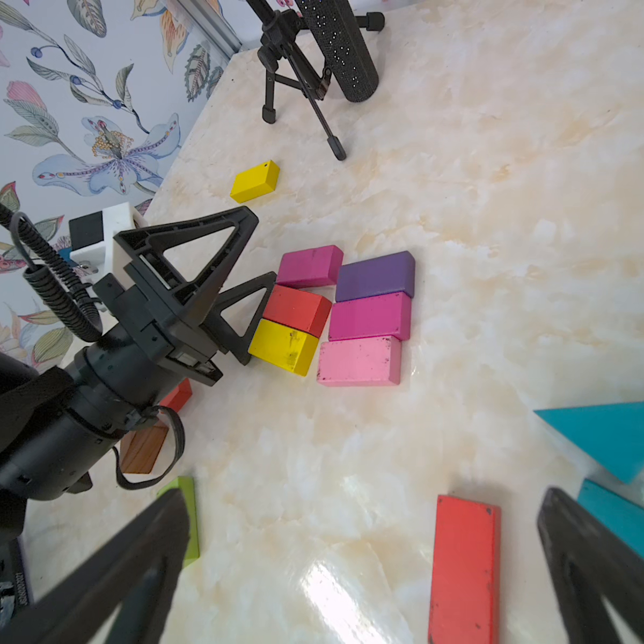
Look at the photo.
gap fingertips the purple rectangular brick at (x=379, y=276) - 7 in
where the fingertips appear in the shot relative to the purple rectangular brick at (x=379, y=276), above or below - below
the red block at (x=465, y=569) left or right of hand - right
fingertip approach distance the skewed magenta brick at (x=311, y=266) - 9 in
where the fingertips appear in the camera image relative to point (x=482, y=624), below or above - above
